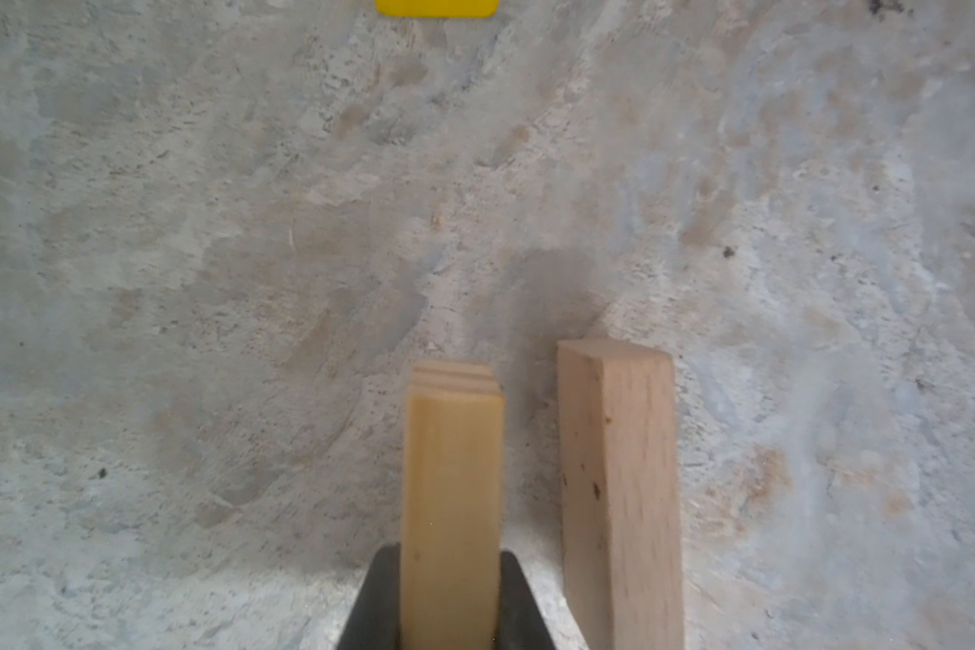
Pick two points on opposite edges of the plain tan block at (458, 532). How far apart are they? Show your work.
True size: about 1.4 cm
Endpoints: (402, 531), (500, 534)
Size in pixels = sqrt((500 - 402)^2 + (534 - 531)^2) = 98 px
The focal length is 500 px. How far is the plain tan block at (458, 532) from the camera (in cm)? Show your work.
Depth = focal length * true size / size in pixels = 500 * 1.4 / 98 = 7.1 cm
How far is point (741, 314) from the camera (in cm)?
12.4
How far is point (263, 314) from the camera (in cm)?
11.9
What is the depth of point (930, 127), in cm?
12.6
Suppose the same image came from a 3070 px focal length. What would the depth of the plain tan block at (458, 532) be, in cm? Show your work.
Depth = focal length * true size / size in pixels = 3070 * 1.4 / 98 = 43.9 cm
